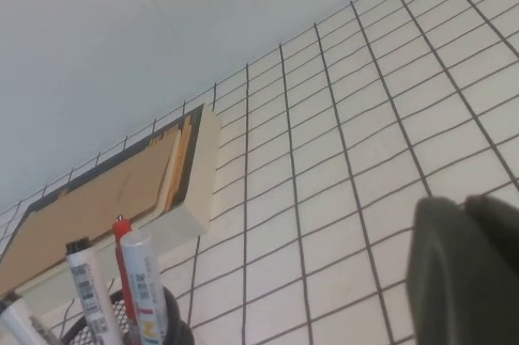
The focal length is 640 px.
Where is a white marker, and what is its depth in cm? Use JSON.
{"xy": [88, 279], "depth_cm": 33.9}
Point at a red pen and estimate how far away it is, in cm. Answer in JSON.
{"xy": [122, 225], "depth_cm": 31.7}
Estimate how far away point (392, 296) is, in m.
0.371
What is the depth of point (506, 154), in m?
0.404
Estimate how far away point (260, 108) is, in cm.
68.0
